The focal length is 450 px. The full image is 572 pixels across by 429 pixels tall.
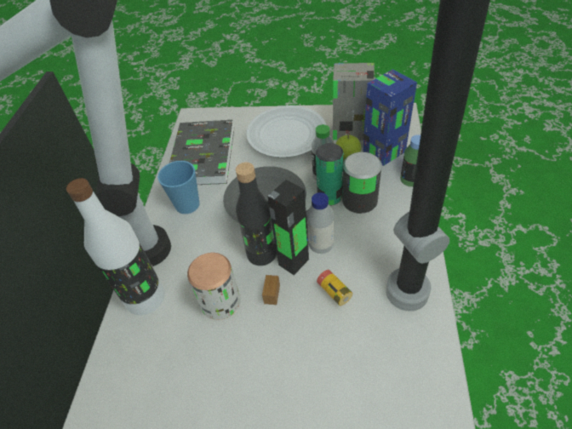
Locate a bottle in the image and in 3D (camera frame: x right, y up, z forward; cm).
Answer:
(117, 253), at (-25.9, -6.0, 69.0)

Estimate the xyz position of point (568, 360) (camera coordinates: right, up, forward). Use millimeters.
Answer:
(811, -420, 1322)

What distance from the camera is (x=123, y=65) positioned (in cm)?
260.7

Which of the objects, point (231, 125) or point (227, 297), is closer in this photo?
point (227, 297)

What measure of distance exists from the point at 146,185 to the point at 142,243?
113.3 cm

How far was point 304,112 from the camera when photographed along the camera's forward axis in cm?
115.9

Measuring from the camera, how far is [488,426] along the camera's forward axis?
1.22 metres

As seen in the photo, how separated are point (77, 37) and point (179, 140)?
1.798 ft

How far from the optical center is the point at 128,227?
0.71m

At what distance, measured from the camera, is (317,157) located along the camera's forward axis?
87.6 cm

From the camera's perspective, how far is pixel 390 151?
3.311 ft

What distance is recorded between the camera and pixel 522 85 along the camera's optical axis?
7.153 feet

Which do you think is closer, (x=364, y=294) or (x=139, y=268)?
(x=139, y=268)

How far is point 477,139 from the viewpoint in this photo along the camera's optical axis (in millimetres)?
1961

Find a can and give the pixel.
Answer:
(361,182)

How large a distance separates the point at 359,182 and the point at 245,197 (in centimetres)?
24.2

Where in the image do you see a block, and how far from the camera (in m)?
[271,289], 0.803 m

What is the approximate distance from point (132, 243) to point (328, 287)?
342 mm

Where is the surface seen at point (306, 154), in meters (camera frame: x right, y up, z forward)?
(0.049, 0.142, 1.075)

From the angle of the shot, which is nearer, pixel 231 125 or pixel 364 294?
pixel 364 294
